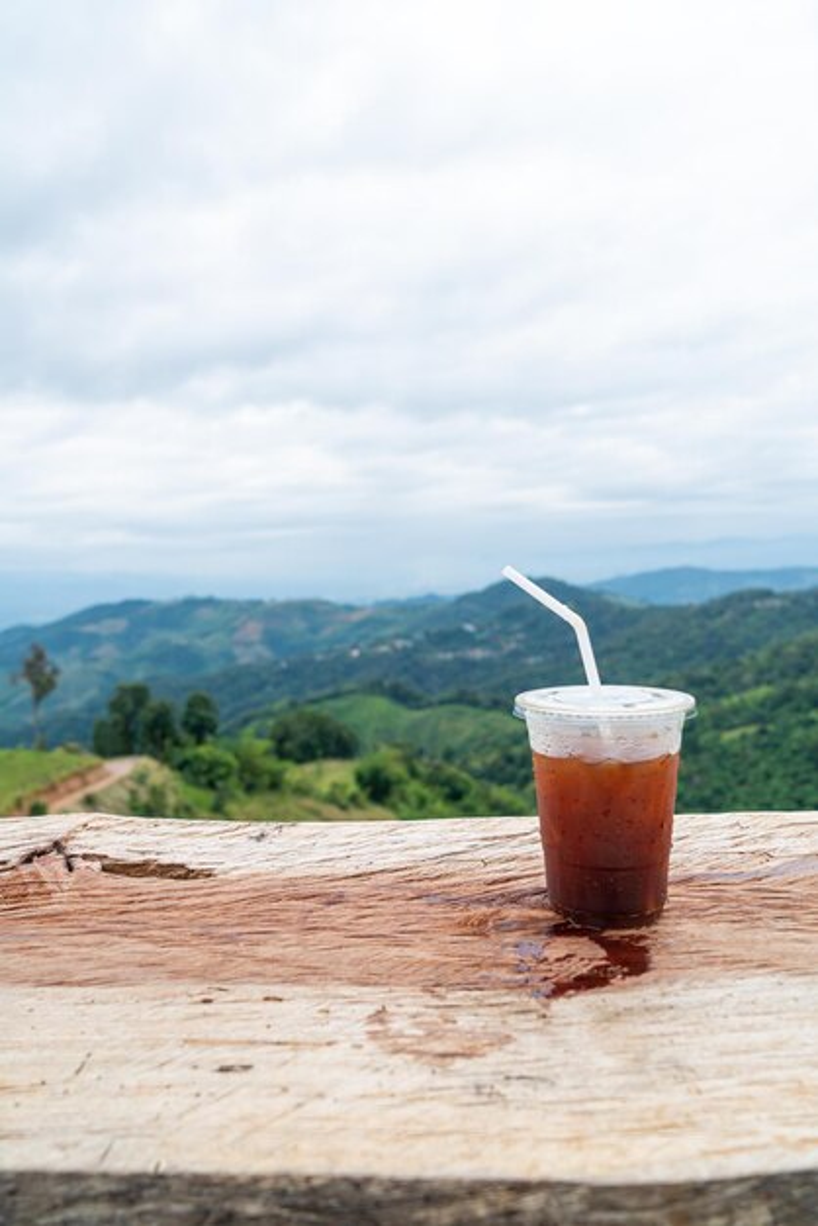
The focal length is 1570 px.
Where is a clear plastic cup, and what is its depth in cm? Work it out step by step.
Position in the image: (605, 796)
Endpoints: (603, 686), (609, 925)
Size in the image = √((609 − 603)² + (925 − 686)²) = 239 px
Actual size ≈ 12.8 cm
Distance = focal length × actual size / size in the image = 1570 × 12.8 / 239 = 84.1 cm
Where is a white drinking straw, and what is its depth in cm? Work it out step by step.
Position in the image: (566, 617)
Endpoints: (511, 566), (601, 684)
Size in the image = √((601 − 511)² + (684 − 566)²) = 148 px
Actual size ≈ 8.0 cm
Distance = focal length × actual size / size in the image = 1570 × 8.0 / 148 = 84.9 cm
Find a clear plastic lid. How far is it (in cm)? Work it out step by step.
Position in the image: (603, 704)
Endpoints: (515, 704), (695, 704)
Size in the image = 695 − 515 = 180 px
Actual size ≈ 9.7 cm
Distance = focal length × actual size / size in the image = 1570 × 9.7 / 180 = 84.6 cm
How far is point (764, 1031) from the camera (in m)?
0.825
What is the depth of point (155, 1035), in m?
0.826
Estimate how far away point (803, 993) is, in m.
0.831
